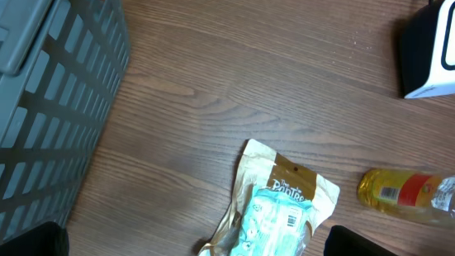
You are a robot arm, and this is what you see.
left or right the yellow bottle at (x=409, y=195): Right
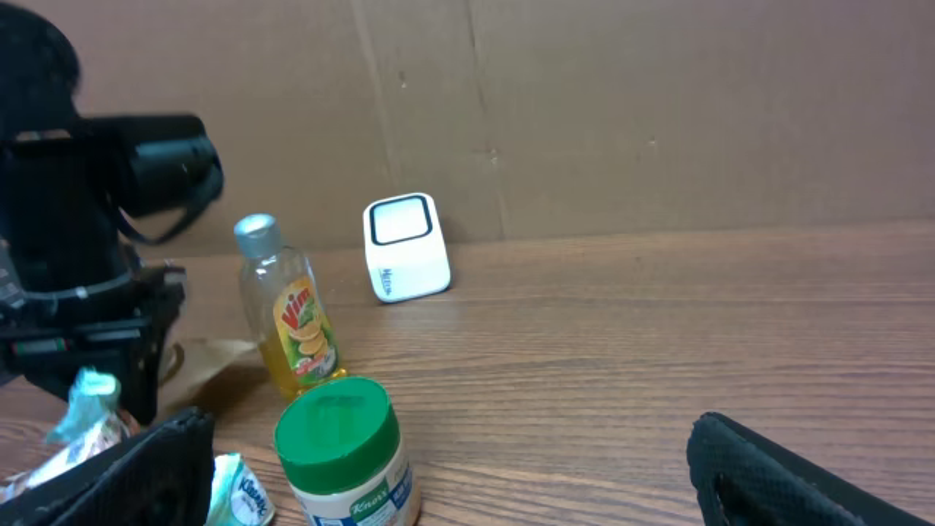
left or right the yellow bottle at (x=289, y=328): Left
